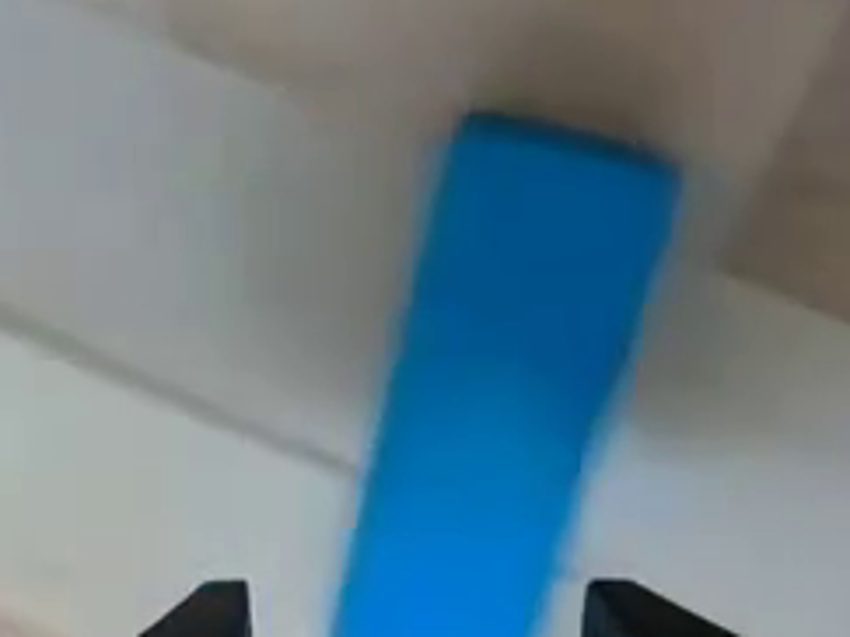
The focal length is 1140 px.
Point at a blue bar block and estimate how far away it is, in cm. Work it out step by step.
Pixel: (487, 432)
Edges: (382, 405), (593, 458)
Size in pixels = √((593 - 382)² + (458 - 405)²) = 218 px
True size ≈ 2.4 cm
Distance from the camera = focal length · true size / size in pixels = 1140 · 2.4 / 218 = 12.6 cm
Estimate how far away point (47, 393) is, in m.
0.15
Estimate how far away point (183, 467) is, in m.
0.15
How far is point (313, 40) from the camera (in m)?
0.13
